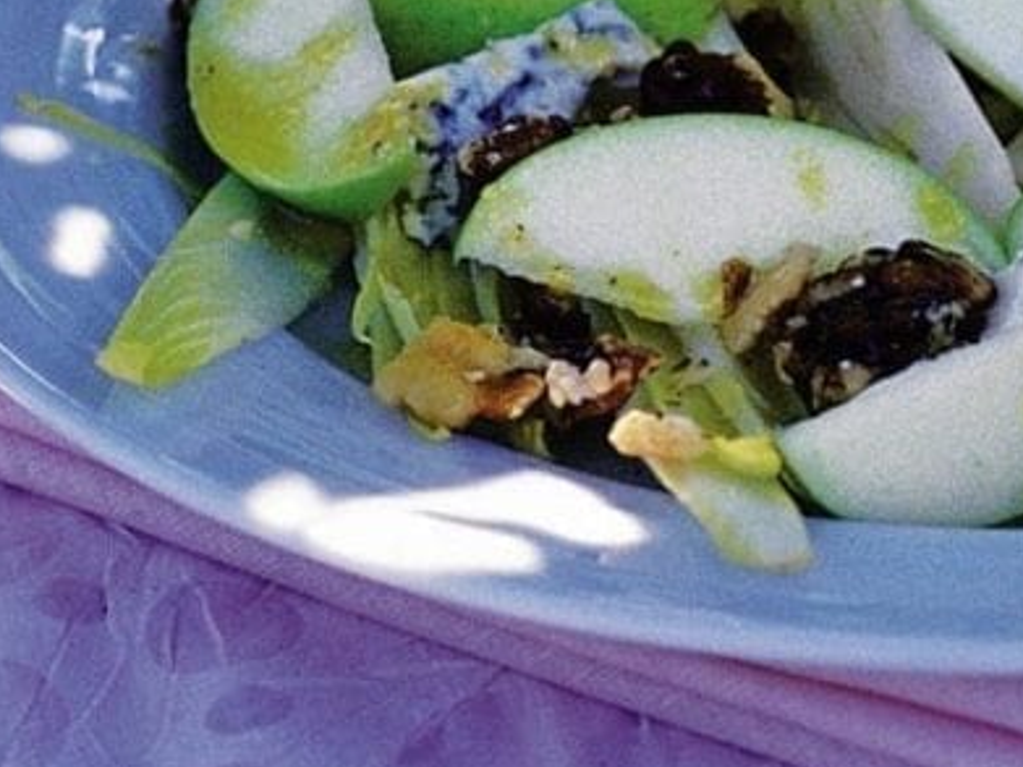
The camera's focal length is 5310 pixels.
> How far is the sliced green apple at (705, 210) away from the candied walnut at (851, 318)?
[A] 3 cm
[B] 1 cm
A
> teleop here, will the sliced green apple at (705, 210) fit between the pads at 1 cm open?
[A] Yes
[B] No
B
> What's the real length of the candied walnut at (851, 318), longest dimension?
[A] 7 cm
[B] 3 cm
B
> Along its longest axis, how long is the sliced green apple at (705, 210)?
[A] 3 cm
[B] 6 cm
B
